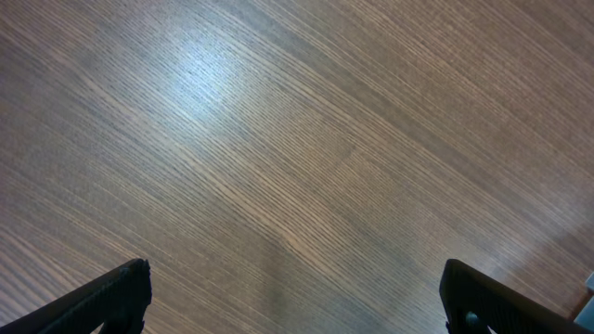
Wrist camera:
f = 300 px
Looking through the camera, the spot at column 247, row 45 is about 0.239m away.
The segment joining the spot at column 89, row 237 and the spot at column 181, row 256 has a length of 0.074m.
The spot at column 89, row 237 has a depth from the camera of 0.239m.
